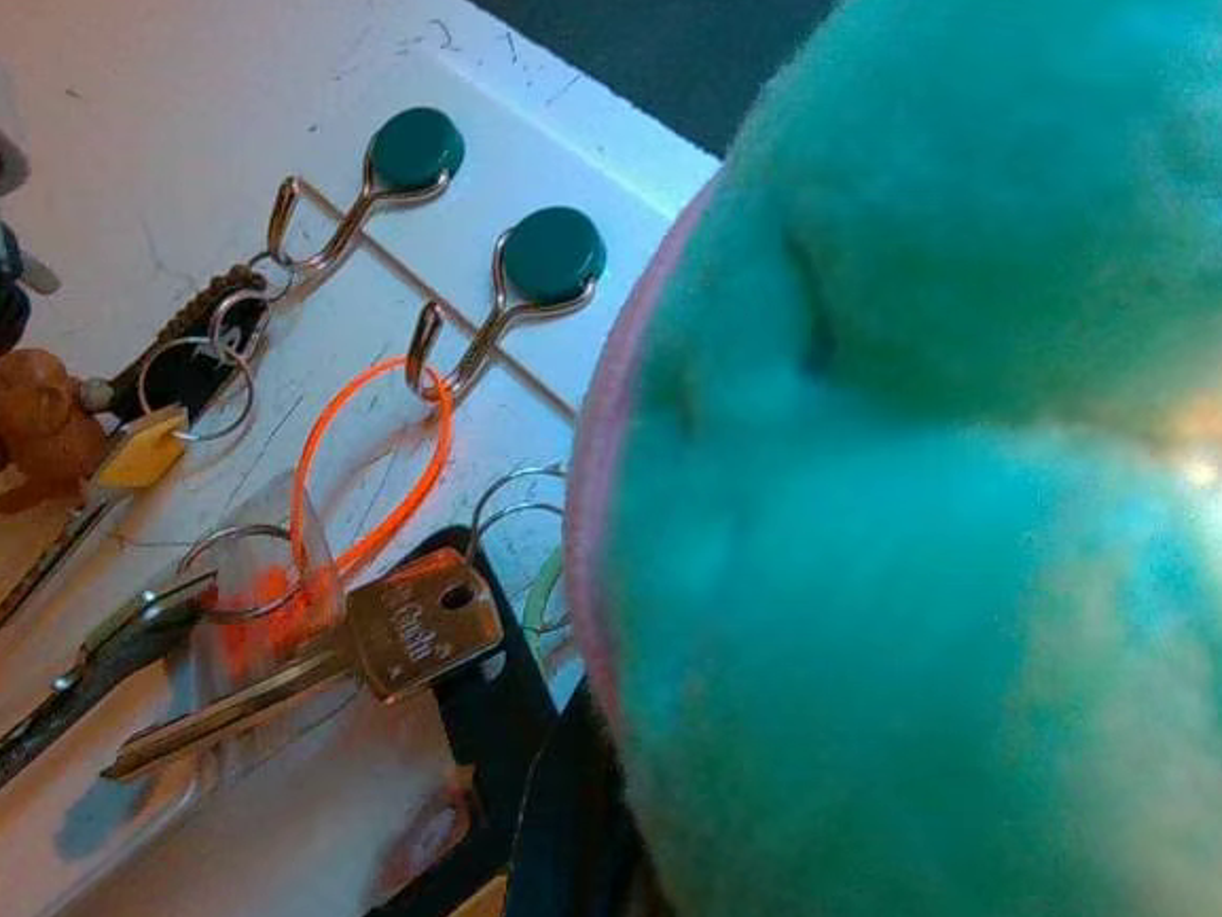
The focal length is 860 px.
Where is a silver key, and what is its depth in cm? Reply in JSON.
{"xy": [418, 621], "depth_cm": 13.2}
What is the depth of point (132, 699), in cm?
15.0
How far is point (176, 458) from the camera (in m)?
0.176
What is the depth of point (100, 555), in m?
0.171
